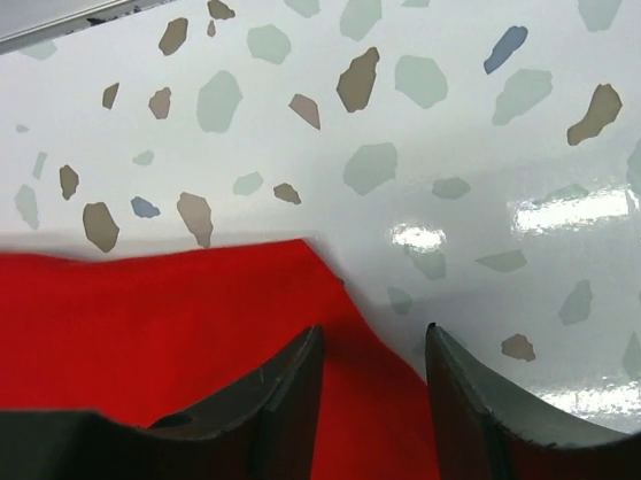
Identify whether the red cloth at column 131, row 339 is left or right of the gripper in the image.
Left.
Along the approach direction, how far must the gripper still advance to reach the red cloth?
About 0.4 in.
